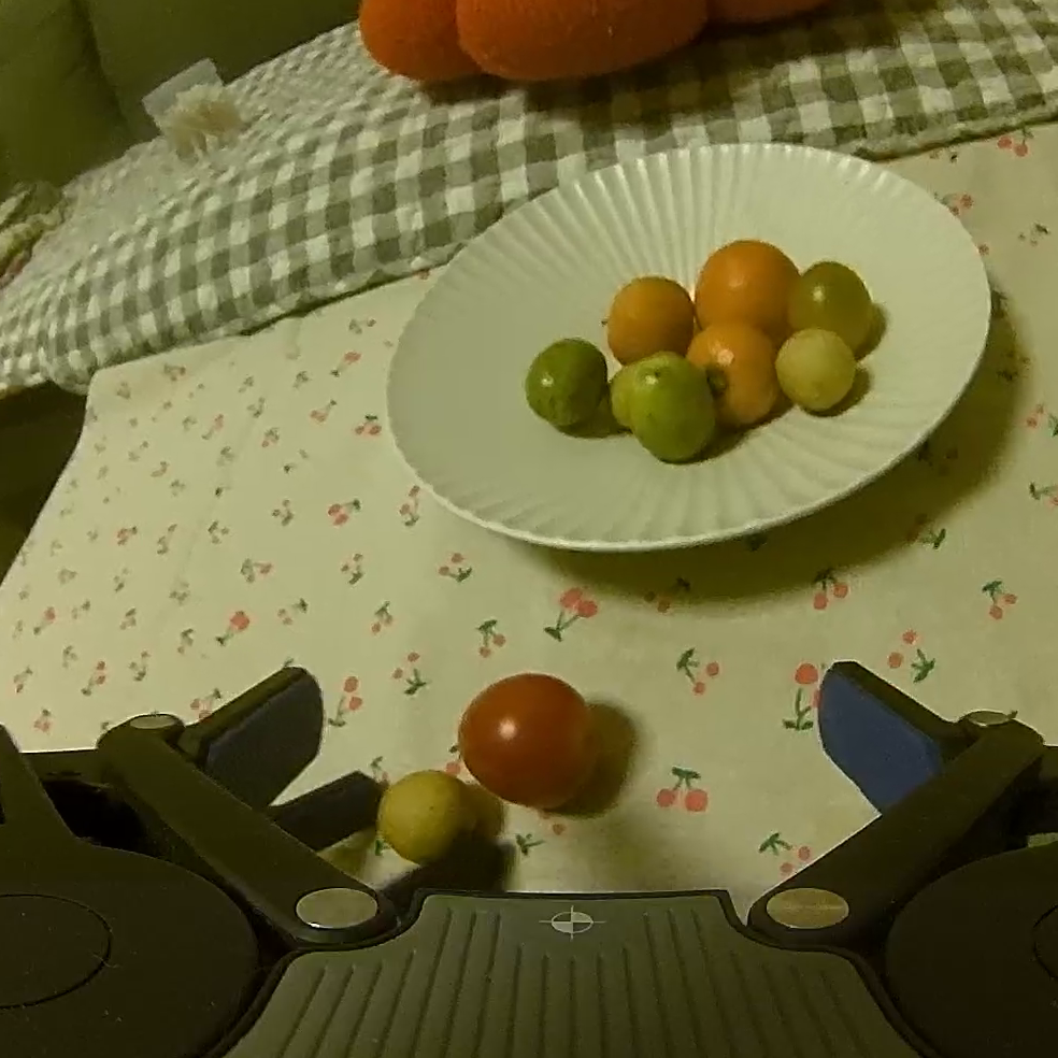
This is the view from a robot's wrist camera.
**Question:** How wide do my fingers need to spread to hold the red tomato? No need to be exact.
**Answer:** 4 centimetres wide.

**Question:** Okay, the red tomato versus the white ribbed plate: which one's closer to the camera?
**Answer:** The red tomato sits closer.

